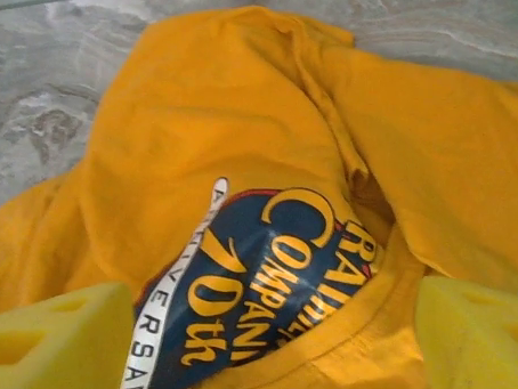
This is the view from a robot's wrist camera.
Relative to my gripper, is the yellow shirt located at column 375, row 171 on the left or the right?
Right

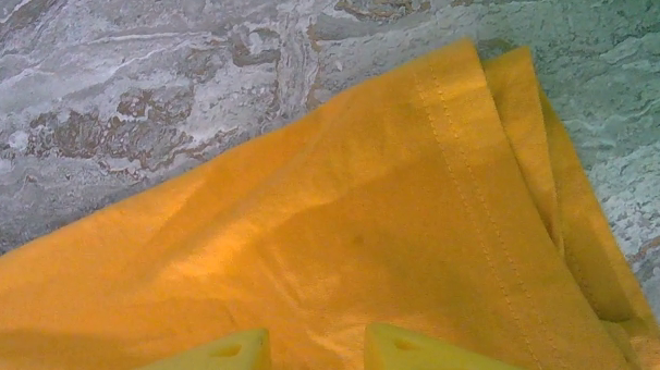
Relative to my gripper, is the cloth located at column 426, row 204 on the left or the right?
Right

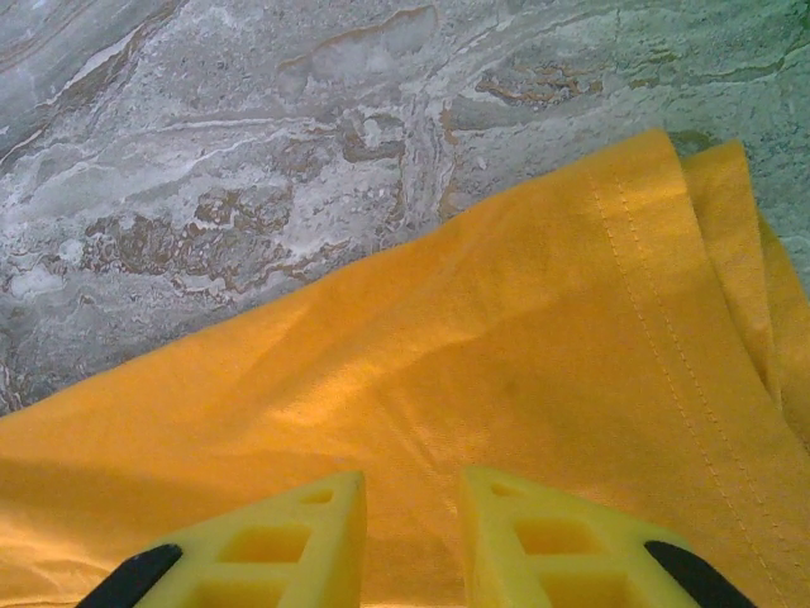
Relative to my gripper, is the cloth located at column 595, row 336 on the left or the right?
Right

